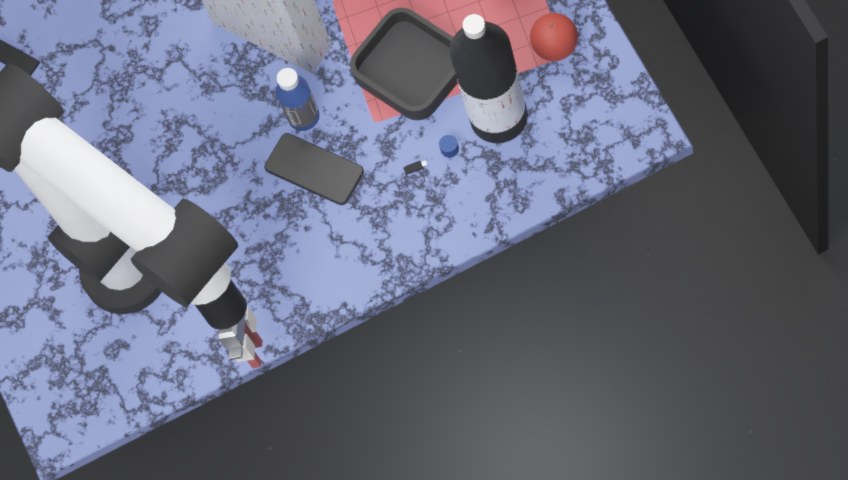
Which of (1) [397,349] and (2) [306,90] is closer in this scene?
(2) [306,90]

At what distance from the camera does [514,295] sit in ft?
15.231

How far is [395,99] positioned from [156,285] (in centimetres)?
58.8

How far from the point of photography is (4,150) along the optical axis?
3.531 meters

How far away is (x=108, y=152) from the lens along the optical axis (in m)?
4.106

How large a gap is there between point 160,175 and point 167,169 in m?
0.014

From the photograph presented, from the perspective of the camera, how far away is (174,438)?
4.631 metres

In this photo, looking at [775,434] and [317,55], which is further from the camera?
[775,434]

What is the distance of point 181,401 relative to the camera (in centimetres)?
393.7

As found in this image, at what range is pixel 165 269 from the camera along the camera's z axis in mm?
3541

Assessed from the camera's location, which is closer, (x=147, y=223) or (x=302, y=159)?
(x=147, y=223)

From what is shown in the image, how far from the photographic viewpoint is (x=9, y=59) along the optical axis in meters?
4.177

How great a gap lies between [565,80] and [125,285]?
2.381 ft

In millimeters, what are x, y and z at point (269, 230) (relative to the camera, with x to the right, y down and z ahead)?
(-231, -14, 4020)

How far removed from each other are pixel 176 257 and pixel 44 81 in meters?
0.727

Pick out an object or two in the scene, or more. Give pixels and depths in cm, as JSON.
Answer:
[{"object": "bottle", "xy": [296, 100], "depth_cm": 398.2}]

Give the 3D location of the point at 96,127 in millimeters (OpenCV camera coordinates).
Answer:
(-502, -173, 4125)

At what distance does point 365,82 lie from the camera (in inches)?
159.46
